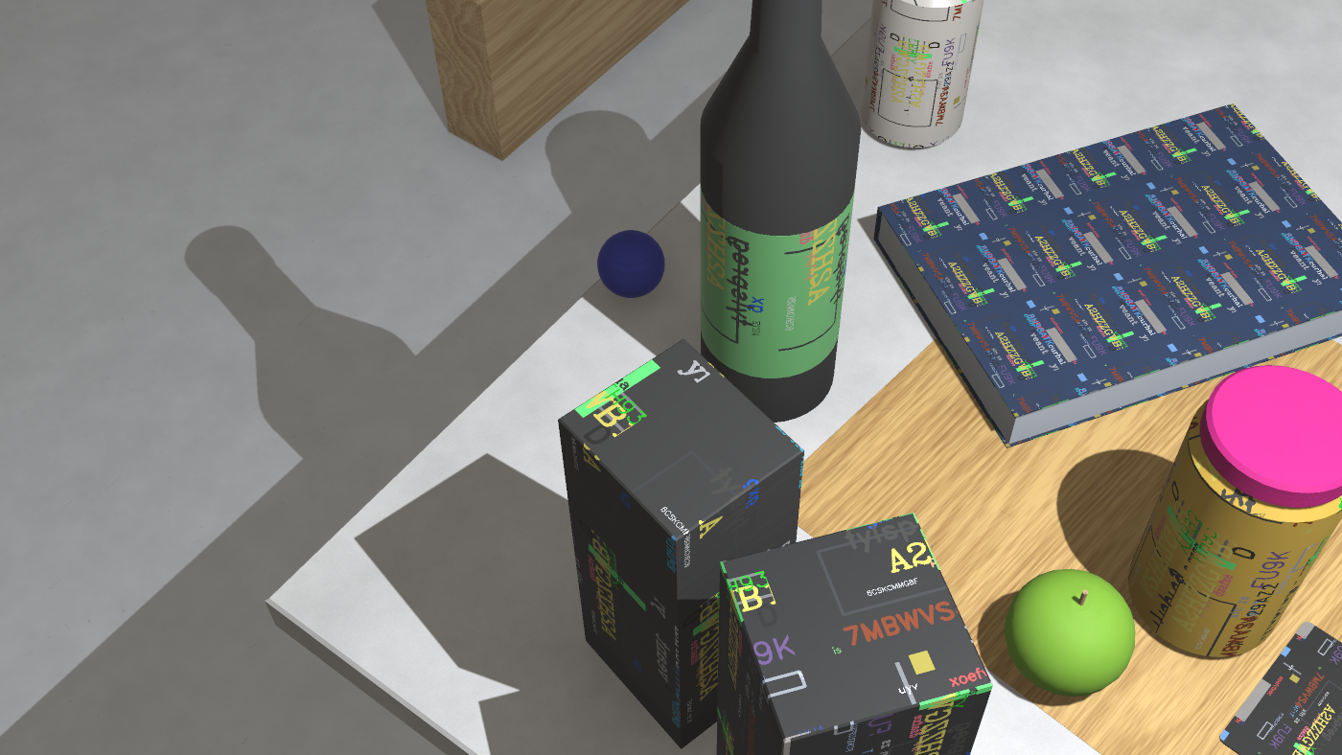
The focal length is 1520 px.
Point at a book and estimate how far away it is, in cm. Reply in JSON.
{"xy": [1120, 270], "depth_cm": 86.6}
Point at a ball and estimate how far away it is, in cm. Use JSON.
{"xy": [631, 263], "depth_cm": 86.8}
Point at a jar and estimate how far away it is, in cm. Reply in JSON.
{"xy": [1241, 512], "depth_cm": 65.0}
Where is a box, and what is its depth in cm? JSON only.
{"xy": [671, 522], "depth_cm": 57.9}
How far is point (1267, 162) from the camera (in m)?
0.92
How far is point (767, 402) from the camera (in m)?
0.83
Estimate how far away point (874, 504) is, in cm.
80.5
